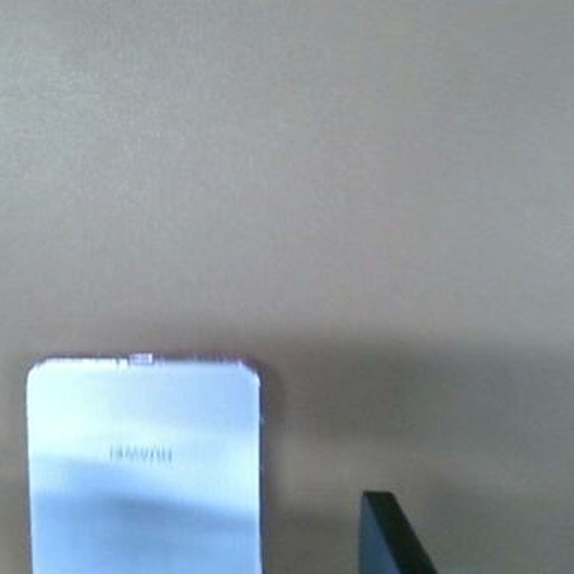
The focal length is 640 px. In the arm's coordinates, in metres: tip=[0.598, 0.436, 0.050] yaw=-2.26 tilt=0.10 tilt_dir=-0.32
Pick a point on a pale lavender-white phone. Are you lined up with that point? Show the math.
Pale lavender-white phone: at (145, 490)
Going straight down, the gripper lands at: (190, 466)
Error right in the image ≈ -0.013 m
Error up in the image ≈ -0.007 m
Image right, in the arm's axes = (cos(yaw), sin(yaw)) = (cos(-2.26), sin(-2.26)) = (-0.636, -0.772)
Image up, in the arm's axes = (-sin(yaw), cos(yaw)) = (0.772, -0.636)
Move = error right · image right + error up · image up = -0.013 · (-0.636, -0.772) + (-0.007) · (0.772, -0.636) = (0.003, 0.014) m
New position = tip + move = (0.598, 0.436) + (0.003, 0.014) = (0.601, 0.450) m
Length of the move = √(0.003² + 0.014²) = 0.014 m
Lined up (within 0.02 m)? 0.014 < 0.02, so yes
